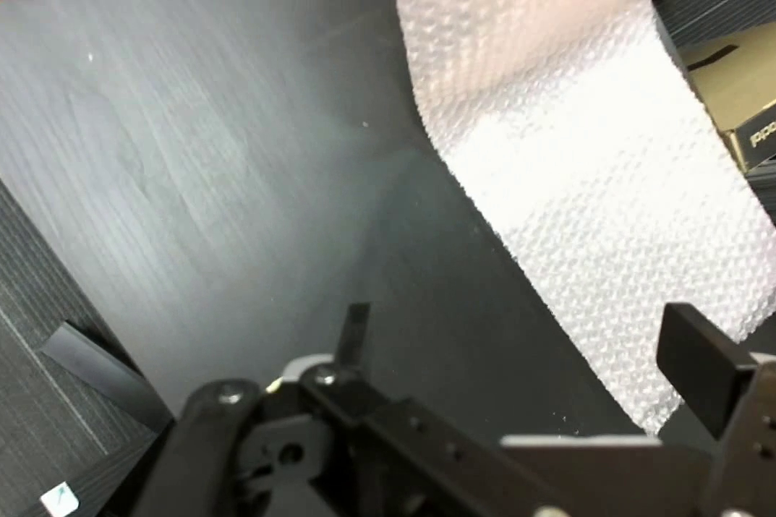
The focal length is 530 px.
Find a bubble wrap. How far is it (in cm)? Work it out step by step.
Pixel: (598, 210)
Opposite edges: (496, 233), (708, 115)
Size in the image = √((708 - 496)² + (233 - 115)²) = 243 px
Physical size ≈ 20.6 cm
Distance from the camera = focal length × physical size / size in the image = 530 × 20.6 / 243 = 44.9 cm
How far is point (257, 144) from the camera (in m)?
0.39
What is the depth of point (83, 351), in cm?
100.6
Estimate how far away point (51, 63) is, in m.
0.36
